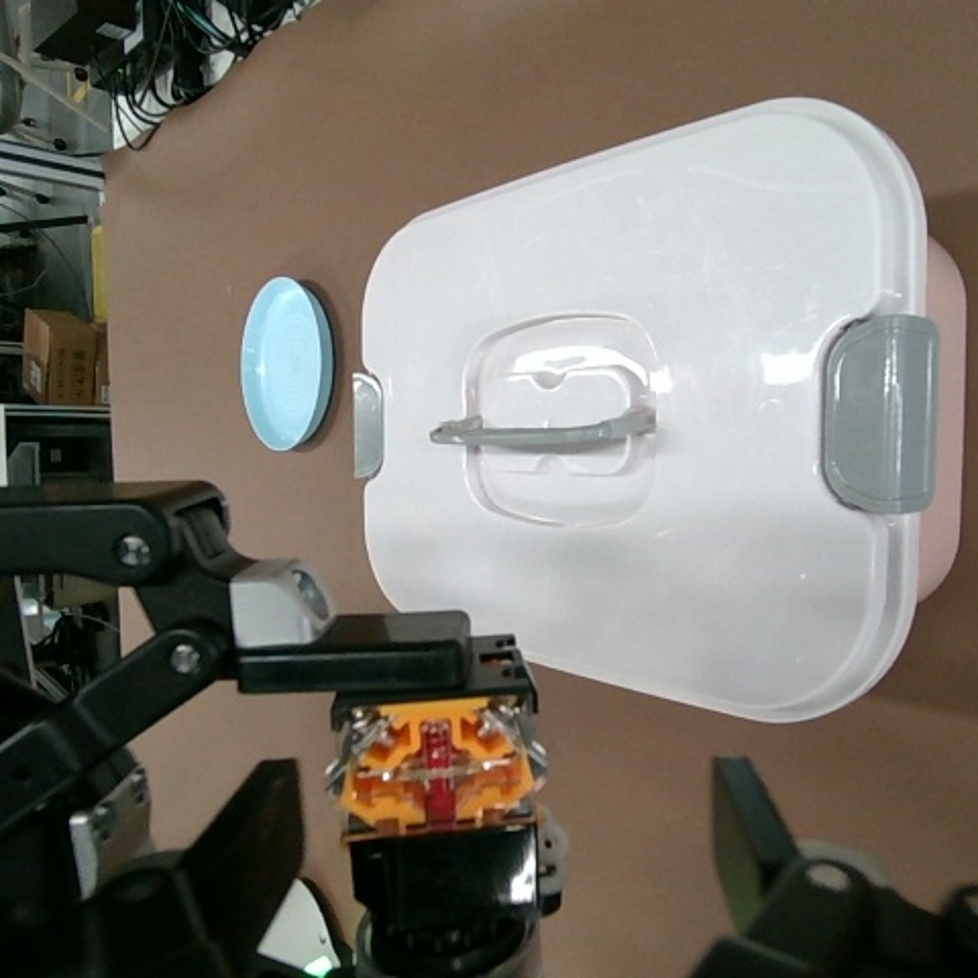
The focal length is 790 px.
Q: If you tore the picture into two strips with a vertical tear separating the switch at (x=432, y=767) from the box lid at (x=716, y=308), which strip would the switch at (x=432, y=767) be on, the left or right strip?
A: Left
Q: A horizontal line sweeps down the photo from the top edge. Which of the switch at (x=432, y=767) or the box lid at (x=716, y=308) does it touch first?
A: The box lid
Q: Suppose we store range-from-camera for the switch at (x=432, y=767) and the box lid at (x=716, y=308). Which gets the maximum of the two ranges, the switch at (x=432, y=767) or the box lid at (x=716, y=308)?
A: The box lid
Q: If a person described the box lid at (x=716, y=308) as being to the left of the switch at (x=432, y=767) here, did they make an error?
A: Yes
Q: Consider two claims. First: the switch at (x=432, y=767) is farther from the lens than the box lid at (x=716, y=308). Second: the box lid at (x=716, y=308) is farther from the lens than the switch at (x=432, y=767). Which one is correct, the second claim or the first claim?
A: The second claim
